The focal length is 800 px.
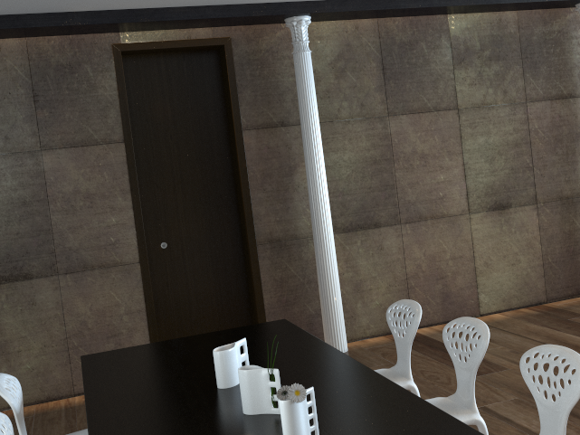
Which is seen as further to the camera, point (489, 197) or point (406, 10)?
point (489, 197)

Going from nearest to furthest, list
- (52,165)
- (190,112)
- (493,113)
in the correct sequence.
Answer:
(52,165) < (190,112) < (493,113)

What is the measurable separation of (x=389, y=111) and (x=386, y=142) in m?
0.29

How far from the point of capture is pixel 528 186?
7.73m

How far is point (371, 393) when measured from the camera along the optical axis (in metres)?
3.16

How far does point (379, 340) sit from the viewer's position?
721 cm

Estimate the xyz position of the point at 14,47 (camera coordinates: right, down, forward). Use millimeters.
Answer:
(-2155, -1339, 6461)

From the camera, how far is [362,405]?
9.94 ft

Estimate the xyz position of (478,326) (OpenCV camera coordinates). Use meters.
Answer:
(0.88, 0.51, 3.70)

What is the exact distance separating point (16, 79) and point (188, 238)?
190 cm

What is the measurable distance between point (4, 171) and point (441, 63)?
3.93 metres

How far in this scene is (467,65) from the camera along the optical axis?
296 inches

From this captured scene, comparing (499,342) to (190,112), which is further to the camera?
(190,112)

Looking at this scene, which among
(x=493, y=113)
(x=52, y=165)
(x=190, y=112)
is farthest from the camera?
(x=493, y=113)

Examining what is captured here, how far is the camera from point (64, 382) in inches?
262

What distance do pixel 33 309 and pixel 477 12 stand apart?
15.5 ft

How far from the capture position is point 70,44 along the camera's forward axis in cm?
657

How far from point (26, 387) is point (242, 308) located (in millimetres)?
1866

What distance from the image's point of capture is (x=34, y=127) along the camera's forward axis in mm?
6520

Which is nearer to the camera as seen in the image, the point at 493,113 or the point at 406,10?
the point at 406,10

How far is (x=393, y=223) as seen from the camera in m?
7.36

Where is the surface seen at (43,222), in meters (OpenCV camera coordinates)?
(-1.95, 0.04, 6.56)

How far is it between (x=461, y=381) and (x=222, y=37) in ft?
13.5
